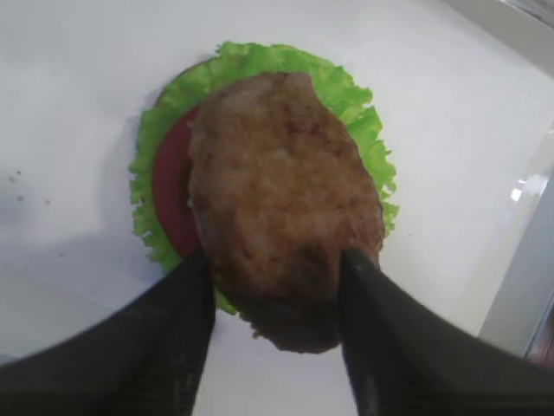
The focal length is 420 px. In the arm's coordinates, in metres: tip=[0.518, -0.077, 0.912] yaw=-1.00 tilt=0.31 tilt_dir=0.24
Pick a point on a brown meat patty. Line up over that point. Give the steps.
Brown meat patty: pixel (281, 204)
Spot straight below the gripper: (277, 281)
Gap right in the image ≈ 0.001 m
Gap up in the image ≈ 0.023 m
Image right, in the arm's axes = (cos(yaw), sin(yaw)) = (cos(-1.00), sin(-1.00)) = (0.540, -0.841)
Image up, in the arm's axes = (-sin(yaw), cos(yaw)) = (0.841, 0.540)
Move = gap right × image right + gap up × image up = 0.001 × (0.540, -0.841) + 0.023 × (0.841, 0.540) = (0.020, 0.012) m
Goal = tip + move = (0.518, -0.077) + (0.020, 0.012) = (0.538, -0.065) m
Length of the move = √(0.020² + 0.012²) = 0.023 m
Lined up before moving (within 0.02 m)? 0.023 ≥ 0.02, so no
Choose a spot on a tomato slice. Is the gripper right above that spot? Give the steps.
Tomato slice: pixel (172, 187)
Spot straight below the gripper: (277, 281)
Gap right in the image ≈ -0.036 m
Gap up in the image ≈ 0.024 m
Image right, in the arm's axes = (cos(yaw), sin(yaw)) = (cos(-1.00), sin(-1.00)) = (0.540, -0.841)
Image up, in the arm's axes = (-sin(yaw), cos(yaw)) = (0.841, 0.540)
Move = gap right × image right + gap up × image up = -0.036 × (0.540, -0.841) + 0.024 × (0.841, 0.540) = (0.001, 0.043) m
Goal = tip + move = (0.518, -0.077) + (0.001, 0.043) = (0.519, -0.034) m
Length of the move = √(0.001² + 0.043²) = 0.043 m
Lined up (within 0.02 m)? 0.043 ≥ 0.02, so no
